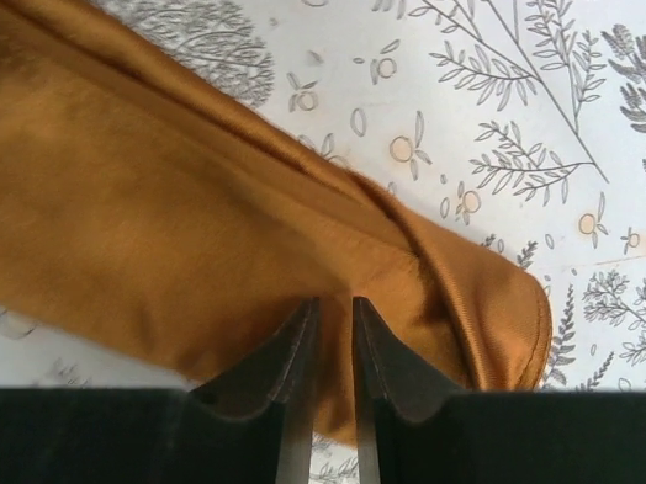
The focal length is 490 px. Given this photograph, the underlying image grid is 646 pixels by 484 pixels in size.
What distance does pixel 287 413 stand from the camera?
6.7 centimetres

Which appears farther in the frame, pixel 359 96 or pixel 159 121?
pixel 359 96

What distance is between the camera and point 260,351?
0.330ft

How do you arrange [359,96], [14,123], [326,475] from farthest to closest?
[326,475]
[359,96]
[14,123]

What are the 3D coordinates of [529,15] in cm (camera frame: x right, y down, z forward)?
(7.2, -7.9, 16.6)

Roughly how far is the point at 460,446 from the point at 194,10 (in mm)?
139

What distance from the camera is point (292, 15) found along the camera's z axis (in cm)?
14.4

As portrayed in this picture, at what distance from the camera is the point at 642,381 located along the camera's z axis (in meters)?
0.218

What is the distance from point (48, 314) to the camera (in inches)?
5.50

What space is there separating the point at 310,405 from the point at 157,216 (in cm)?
6.9

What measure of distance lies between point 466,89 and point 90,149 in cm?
12.0

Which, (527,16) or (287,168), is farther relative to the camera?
(527,16)

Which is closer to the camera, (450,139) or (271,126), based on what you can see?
(271,126)

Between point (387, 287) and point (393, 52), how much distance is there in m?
0.076

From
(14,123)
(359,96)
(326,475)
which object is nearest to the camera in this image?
(14,123)

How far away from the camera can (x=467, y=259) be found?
0.508 feet

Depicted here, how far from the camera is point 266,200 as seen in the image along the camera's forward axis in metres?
0.143

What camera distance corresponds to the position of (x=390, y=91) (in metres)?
0.157

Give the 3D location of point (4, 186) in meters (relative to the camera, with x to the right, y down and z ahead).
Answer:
(-0.083, -0.014, 0.128)

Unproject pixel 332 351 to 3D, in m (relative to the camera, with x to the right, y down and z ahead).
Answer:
(0.003, 0.033, 0.146)

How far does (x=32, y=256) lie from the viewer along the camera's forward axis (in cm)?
13.4

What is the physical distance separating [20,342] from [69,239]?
0.115 feet

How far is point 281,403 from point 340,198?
84 millimetres
